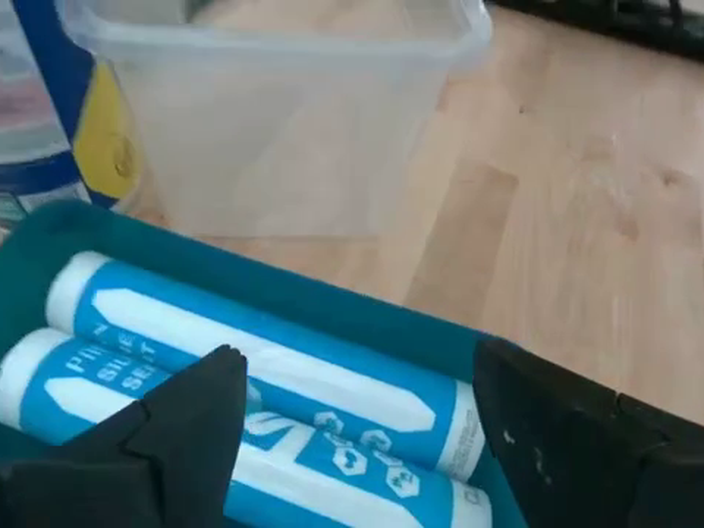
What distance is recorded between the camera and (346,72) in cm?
20.9

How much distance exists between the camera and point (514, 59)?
0.51 m

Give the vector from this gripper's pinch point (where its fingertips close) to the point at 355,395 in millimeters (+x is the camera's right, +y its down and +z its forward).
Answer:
(1, 40, 109)

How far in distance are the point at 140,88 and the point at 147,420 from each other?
0.19 meters

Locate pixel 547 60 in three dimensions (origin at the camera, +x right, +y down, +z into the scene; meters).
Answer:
(0.203, -0.212, 0.513)

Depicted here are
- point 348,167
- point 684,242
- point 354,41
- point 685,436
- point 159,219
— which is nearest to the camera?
point 685,436

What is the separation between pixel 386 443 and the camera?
21.6cm

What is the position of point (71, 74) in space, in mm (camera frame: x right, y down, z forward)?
(-142, -96, 228)

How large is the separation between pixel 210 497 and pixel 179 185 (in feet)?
0.74

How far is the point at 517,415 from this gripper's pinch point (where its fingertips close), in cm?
3.7

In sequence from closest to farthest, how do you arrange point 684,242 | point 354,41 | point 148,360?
point 354,41 → point 148,360 → point 684,242

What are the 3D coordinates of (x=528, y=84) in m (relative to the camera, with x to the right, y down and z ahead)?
(0.172, -0.176, 0.482)

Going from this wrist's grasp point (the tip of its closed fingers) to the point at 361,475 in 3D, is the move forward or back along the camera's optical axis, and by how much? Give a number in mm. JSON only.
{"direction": "forward", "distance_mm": 90}

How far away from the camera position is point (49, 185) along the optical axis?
258mm

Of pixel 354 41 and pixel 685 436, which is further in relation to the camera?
pixel 354 41

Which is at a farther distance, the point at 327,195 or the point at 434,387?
the point at 327,195

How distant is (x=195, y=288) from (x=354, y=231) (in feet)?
0.39

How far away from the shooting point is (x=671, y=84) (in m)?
0.51

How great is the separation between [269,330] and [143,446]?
17.1 cm

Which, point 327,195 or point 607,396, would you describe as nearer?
point 607,396

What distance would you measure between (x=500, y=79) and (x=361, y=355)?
363 mm

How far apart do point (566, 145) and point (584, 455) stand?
411 millimetres

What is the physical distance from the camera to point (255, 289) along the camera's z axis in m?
0.24

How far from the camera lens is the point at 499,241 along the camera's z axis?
35.3cm

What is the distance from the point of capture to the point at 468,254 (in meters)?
0.34

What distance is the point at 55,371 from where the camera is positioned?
201mm

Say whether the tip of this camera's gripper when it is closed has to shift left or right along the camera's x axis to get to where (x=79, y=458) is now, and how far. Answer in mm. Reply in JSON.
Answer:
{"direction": "left", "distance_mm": 33}
